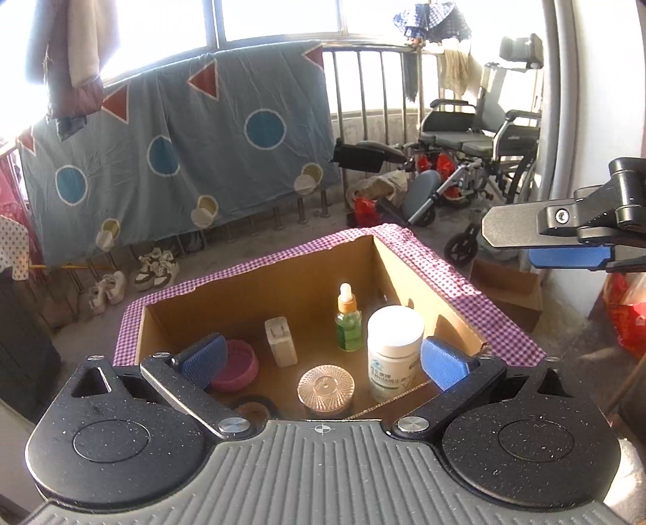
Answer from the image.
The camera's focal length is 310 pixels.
I want to know how far the blue sheet located at (181, 161) is from the camera. Give it in inches.
Answer:
48.9
I want to know how far the green dropper bottle located at (348, 323) is from the camera. Give it in inches.
Answer:
12.8
I want to know how far the wheelchair located at (480, 141) is from the camera. Give it in inches.
Answer:
42.1
I want to know how far the cardboard box located at (282, 282) is from the camera. Give it in inches.
Answer:
14.2
I want to know how far the white charger plug located at (281, 341) is from the camera. Give it in inches.
Answer:
12.6
Is the green dropper bottle located at (348, 323)'s width bigger than 0.5 in?
Answer:
yes
How long would a straight line from the blue sheet located at (181, 161) to the white charger plug located at (281, 341) be? Give it in inches.
Answer:
49.1
